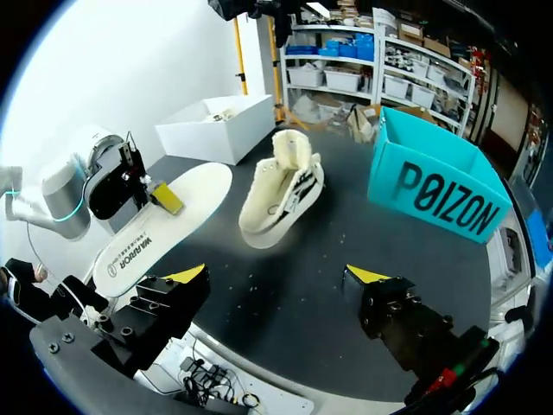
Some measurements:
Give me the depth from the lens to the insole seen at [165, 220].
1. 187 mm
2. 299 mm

1

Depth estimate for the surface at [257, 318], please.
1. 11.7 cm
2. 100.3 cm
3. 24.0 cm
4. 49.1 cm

3

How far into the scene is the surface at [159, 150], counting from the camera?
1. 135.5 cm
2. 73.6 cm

1

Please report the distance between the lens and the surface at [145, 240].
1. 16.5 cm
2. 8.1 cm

1

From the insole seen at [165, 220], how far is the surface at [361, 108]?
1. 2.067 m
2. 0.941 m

1

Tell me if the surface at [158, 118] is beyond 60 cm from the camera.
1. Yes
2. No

1

